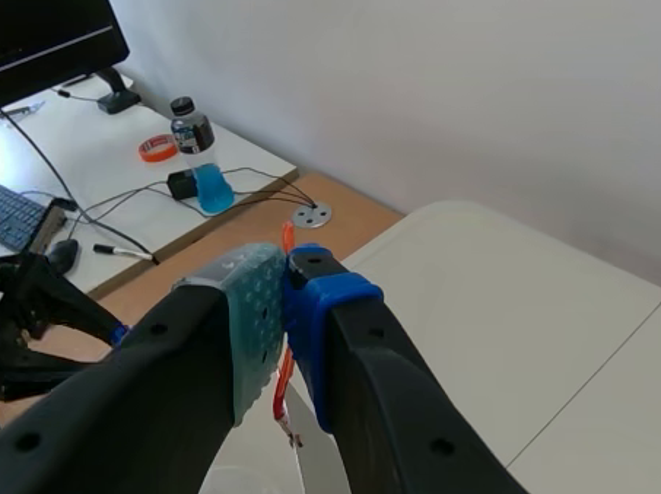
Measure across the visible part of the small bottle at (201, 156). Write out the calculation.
Real size ≈ 22.5 cm
Edges: (180, 97), (221, 210)
Apparent size = sqrt((221 - 180)^2 + (210 - 97)^2) = 120 px
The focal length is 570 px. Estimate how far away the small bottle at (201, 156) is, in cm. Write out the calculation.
Distance = focal length * real size / apparent size = 570 * 22.5 / 120 = 106.9 cm
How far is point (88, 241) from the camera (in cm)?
110.0
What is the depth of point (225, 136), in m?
1.335
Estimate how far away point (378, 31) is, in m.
0.821
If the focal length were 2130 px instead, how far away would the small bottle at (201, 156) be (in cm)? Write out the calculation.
Distance = focal length * real size / apparent size = 2130 * 22.5 / 120 = 399.4 cm
